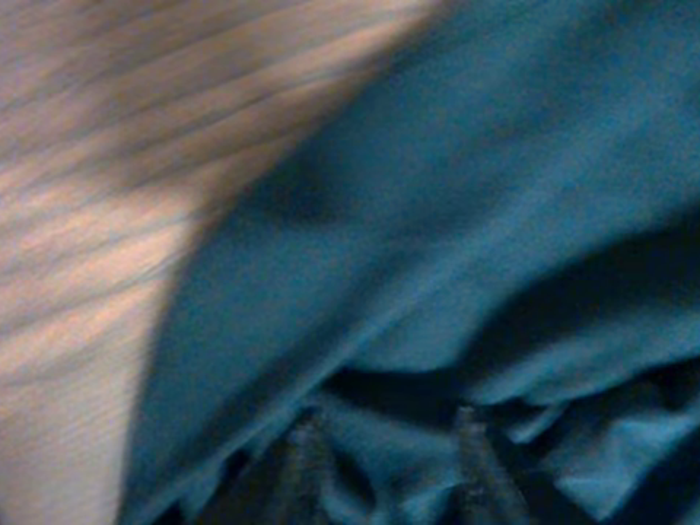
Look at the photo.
- distance from camera to point 610,471? Answer in centimeters.
- Estimated at 17.7 cm.
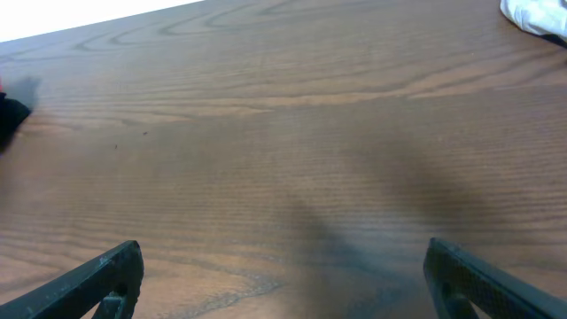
- distance from camera to point 183,48? Answer in centimeters.
- Estimated at 45.6 cm.
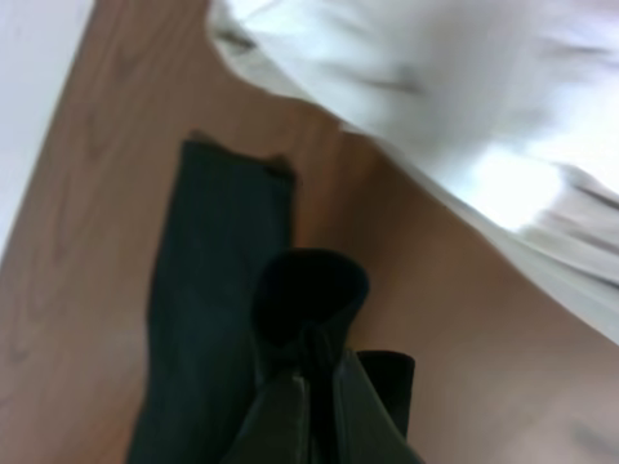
- distance from camera to point 463,65? Answer in centimeters.
- Estimated at 18.6 cm.
